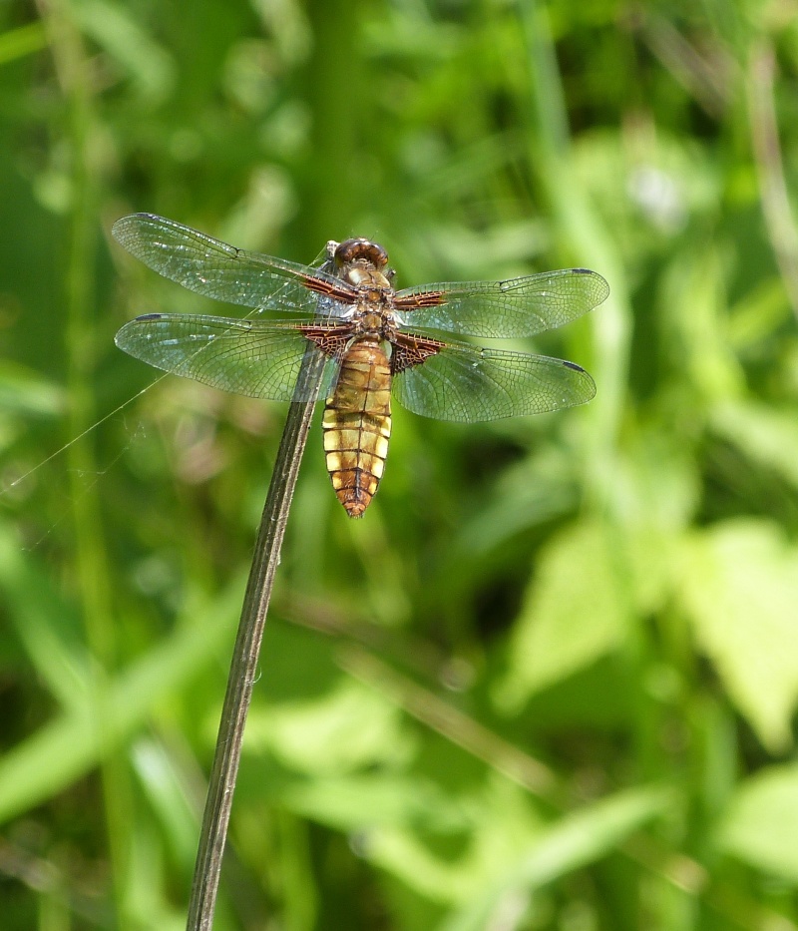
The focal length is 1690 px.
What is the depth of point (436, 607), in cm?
37.3
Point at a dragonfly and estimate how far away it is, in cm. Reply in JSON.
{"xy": [355, 337], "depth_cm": 23.5}
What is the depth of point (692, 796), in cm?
31.8
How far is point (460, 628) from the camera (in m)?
0.38
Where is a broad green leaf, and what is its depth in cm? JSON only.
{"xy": [567, 612], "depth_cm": 32.5}
